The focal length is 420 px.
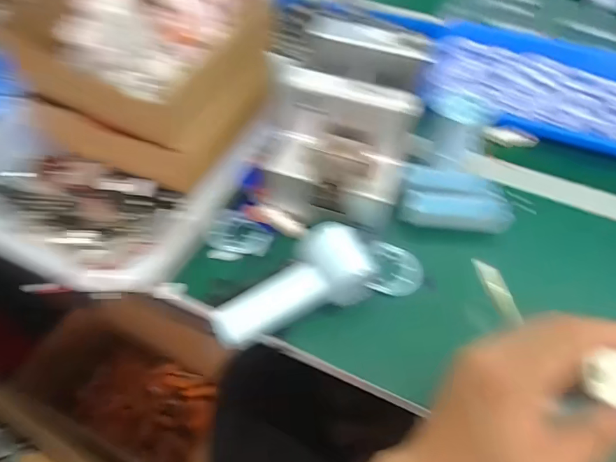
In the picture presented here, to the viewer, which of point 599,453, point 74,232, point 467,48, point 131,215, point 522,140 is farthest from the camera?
point 467,48

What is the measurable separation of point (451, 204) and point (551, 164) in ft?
0.771

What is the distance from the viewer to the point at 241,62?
0.425 metres

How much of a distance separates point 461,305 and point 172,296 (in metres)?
0.285

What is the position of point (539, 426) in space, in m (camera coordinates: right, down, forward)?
(0.125, 0.106, 0.227)

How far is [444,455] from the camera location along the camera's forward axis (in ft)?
0.816

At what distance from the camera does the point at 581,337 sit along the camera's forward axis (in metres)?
0.236

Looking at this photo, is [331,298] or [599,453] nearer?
[599,453]

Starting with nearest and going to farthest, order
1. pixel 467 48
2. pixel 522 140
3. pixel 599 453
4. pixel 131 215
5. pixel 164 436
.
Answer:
pixel 599 453, pixel 131 215, pixel 522 140, pixel 467 48, pixel 164 436

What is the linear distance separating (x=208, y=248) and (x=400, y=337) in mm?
220

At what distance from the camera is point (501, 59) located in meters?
0.685

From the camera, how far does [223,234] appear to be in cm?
45.4

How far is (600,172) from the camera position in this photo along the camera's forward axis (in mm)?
548

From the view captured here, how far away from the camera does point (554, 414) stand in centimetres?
22.7

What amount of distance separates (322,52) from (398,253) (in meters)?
0.227

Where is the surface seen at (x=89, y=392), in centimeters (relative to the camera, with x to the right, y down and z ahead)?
(-51.1, 37.8, 100.1)

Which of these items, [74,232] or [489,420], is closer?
[489,420]

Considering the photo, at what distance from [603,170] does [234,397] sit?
628mm

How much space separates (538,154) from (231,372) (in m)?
0.568

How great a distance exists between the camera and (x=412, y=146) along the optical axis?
49.5 centimetres

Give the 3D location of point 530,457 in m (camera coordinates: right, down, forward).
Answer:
(0.118, 0.120, 0.223)

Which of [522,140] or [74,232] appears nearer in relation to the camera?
[74,232]

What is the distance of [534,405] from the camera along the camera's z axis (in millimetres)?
231
